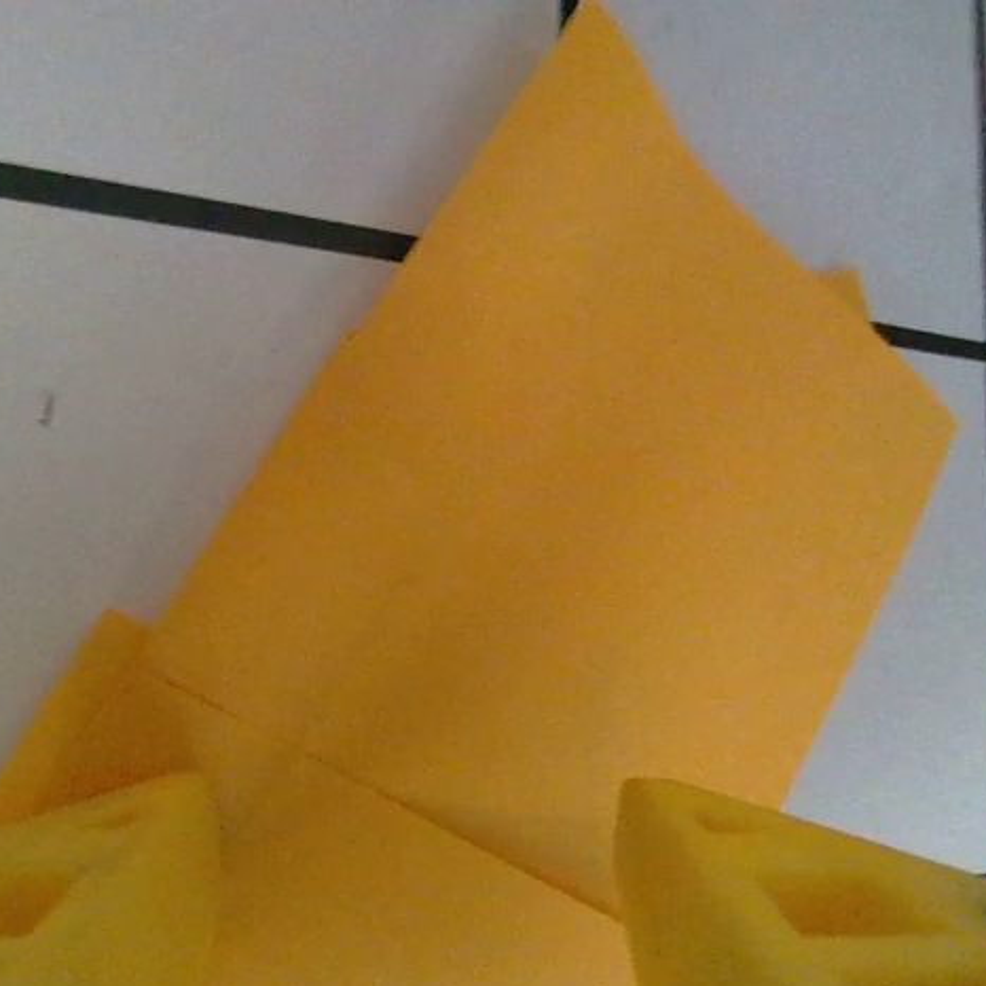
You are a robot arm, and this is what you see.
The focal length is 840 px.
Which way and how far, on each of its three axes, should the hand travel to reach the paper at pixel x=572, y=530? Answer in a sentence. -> Getting the fingertips onto the paper at pixel x=572, y=530 requires moving 2 centimetres right, 2 centimetres up and 3 centimetres forward.
